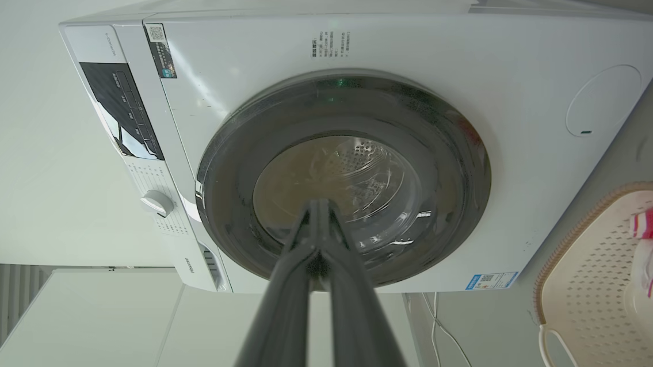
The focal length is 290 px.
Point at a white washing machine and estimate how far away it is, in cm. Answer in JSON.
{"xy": [426, 106], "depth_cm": 35.9}
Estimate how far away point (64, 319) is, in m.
1.17
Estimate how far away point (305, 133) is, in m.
0.40
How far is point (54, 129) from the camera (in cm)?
103.2
